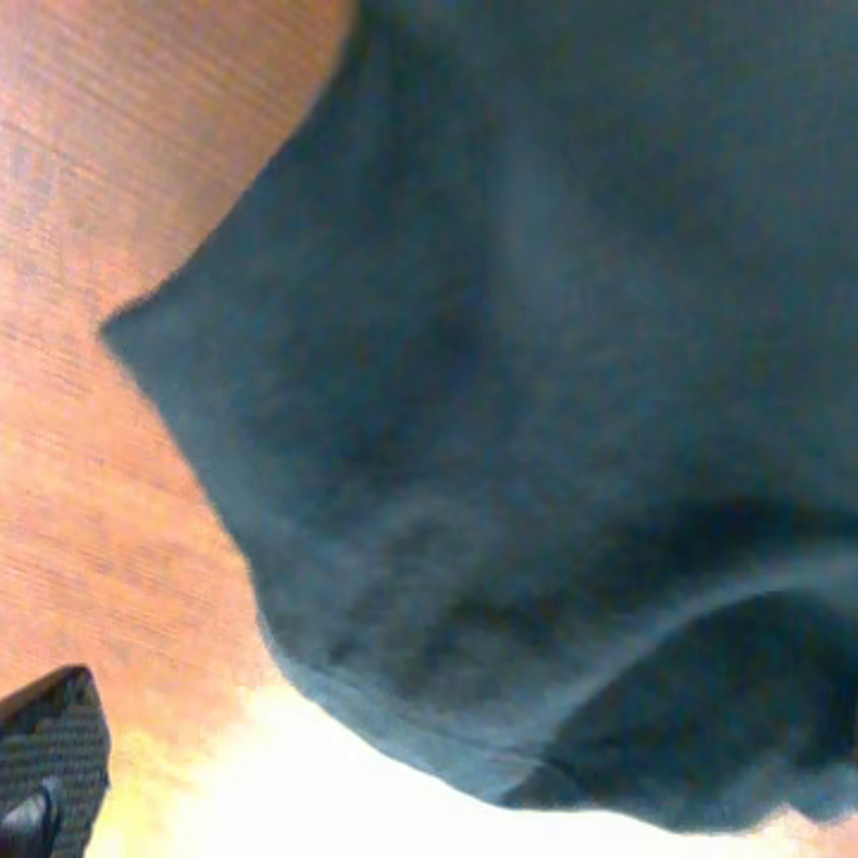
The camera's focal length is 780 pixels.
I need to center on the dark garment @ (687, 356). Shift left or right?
right
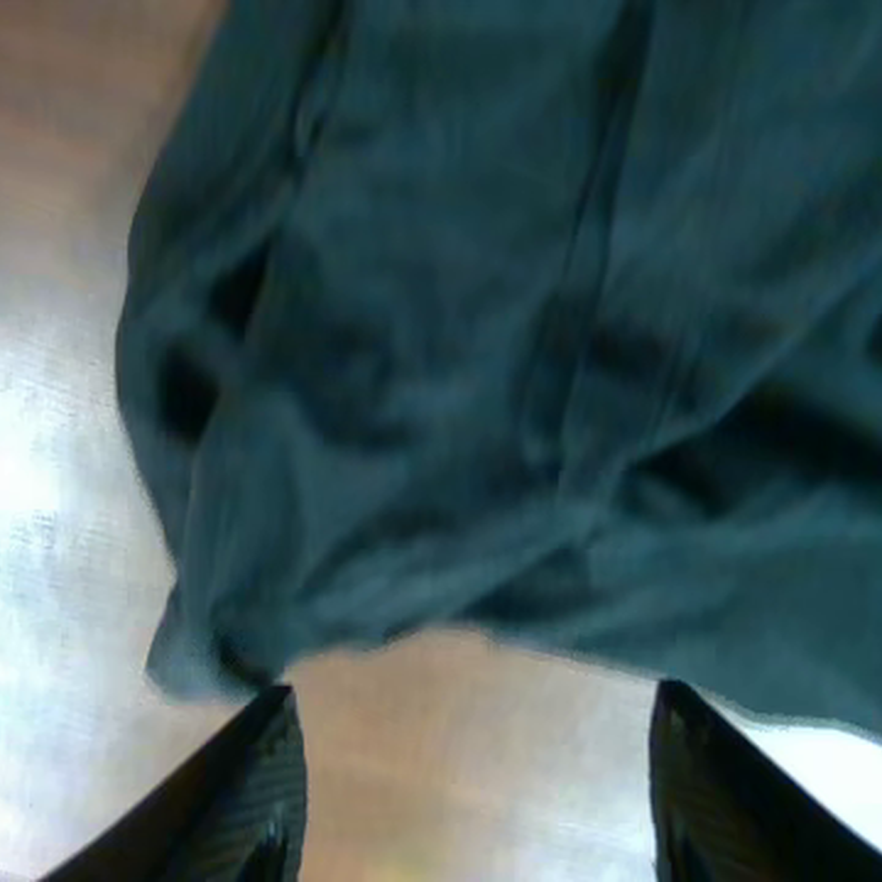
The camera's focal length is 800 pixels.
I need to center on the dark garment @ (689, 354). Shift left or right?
right
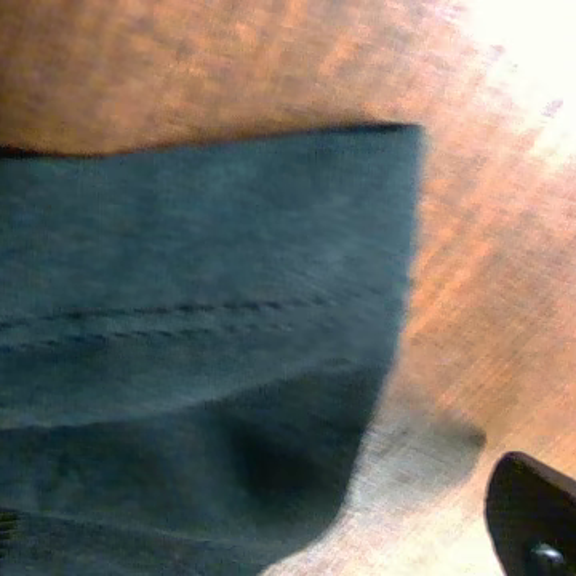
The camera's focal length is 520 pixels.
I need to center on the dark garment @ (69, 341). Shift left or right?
left
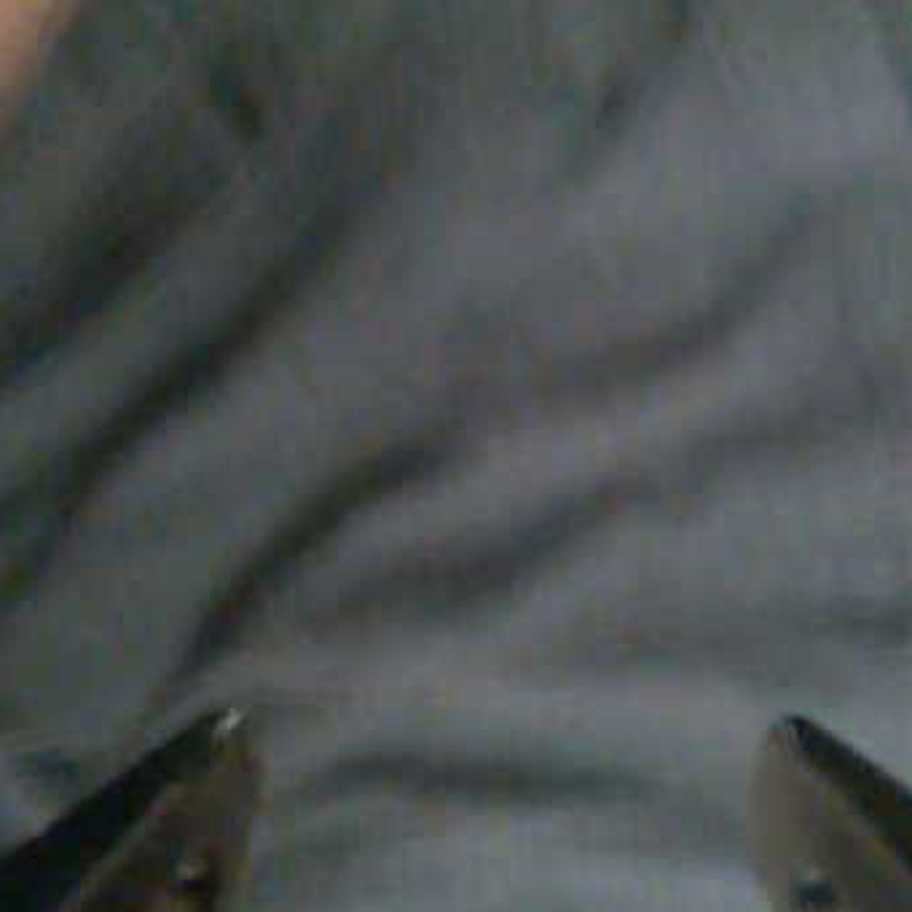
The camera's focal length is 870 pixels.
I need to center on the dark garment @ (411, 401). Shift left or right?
left
